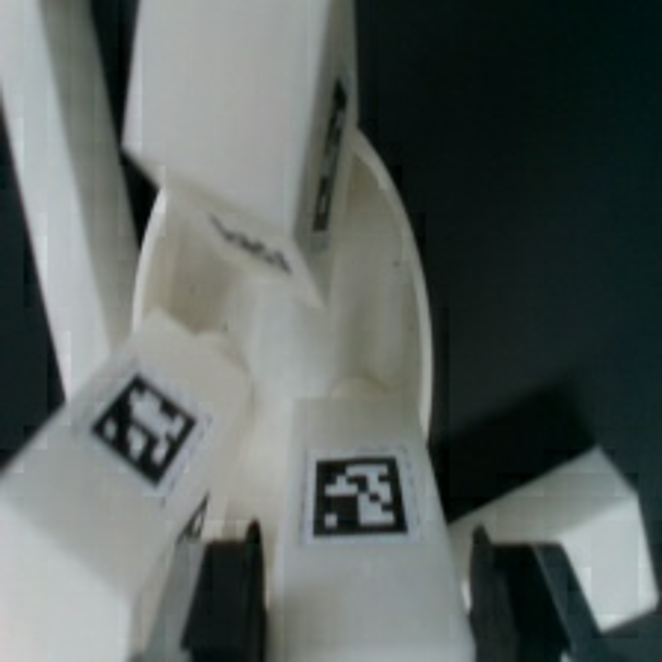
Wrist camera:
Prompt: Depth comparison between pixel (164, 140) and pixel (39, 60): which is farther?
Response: Pixel (39, 60)

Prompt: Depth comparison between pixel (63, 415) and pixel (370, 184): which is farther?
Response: Pixel (370, 184)

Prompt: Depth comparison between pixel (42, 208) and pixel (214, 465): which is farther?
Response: Pixel (42, 208)

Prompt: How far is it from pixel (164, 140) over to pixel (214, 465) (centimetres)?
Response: About 6.0 centimeters

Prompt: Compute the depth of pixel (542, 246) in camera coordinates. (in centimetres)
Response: About 16.4 centimeters

